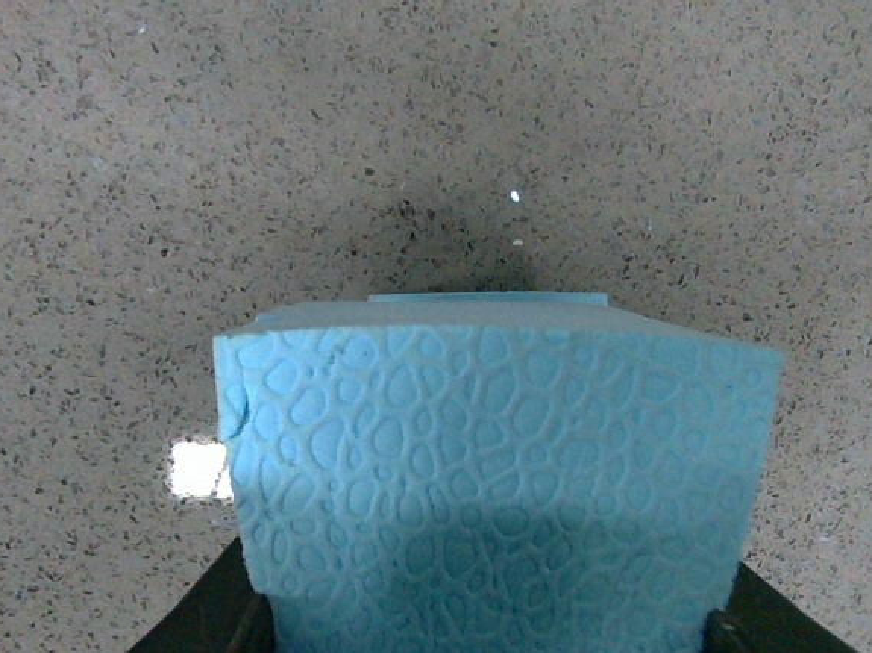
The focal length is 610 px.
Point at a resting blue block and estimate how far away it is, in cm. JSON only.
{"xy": [496, 491], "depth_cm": 6.6}
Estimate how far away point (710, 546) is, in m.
0.068
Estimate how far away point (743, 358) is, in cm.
6.4
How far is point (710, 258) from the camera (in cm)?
21.1
